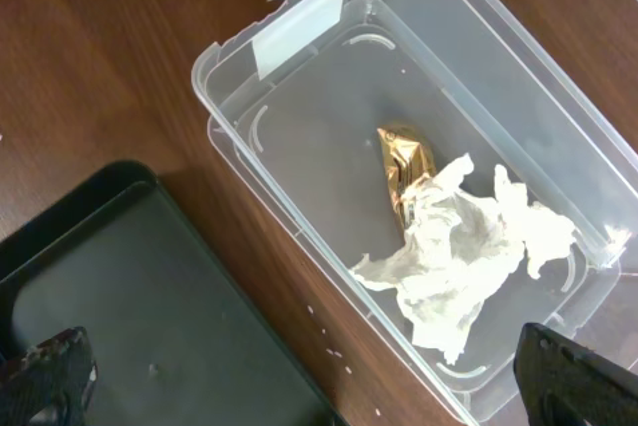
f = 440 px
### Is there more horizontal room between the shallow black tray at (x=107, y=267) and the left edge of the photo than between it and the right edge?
no

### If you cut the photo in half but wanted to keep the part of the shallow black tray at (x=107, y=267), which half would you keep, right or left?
left

